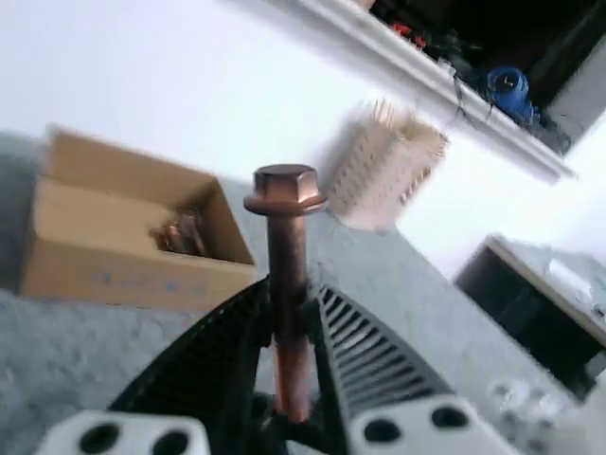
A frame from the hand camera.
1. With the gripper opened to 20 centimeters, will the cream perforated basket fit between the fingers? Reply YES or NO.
YES.
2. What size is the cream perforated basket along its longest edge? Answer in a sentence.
I make the cream perforated basket about 17.8 centimeters.
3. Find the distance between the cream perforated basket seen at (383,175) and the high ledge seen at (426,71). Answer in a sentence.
It's about 14.0 centimeters.
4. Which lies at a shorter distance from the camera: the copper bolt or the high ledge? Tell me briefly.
The copper bolt, it seems.
